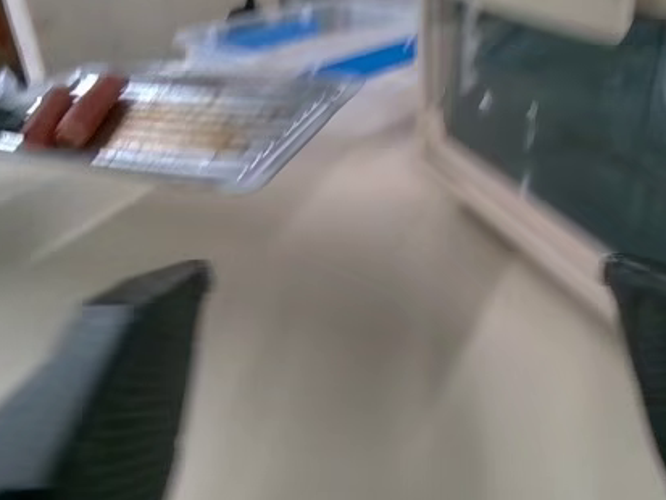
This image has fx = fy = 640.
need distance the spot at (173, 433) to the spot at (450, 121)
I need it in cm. About 34.3 cm.
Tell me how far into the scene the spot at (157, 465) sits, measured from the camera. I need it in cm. Depth: 7.8 cm.
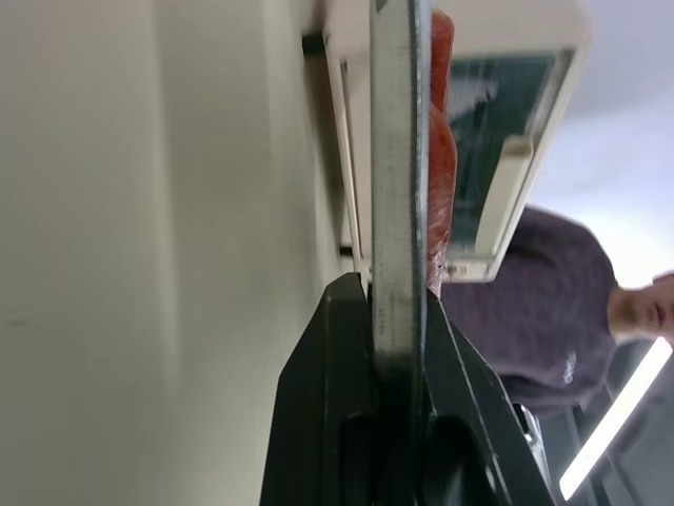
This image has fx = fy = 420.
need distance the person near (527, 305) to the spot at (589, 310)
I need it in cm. About 14.2 cm.
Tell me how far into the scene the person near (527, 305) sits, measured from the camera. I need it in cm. Depth: 90.3 cm.
